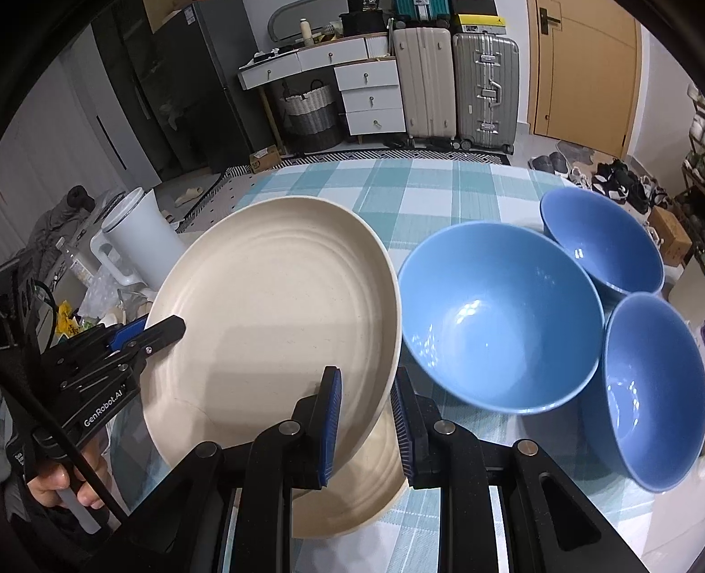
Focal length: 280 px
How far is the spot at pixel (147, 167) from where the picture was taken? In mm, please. 2350 mm
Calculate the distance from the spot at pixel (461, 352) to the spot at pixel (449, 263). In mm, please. 91 mm
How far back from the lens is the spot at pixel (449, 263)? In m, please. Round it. 0.25 m
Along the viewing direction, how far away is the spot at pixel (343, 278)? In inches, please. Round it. 7 in
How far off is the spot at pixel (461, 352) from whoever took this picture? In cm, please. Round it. 26 cm
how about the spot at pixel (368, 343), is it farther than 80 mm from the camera yes
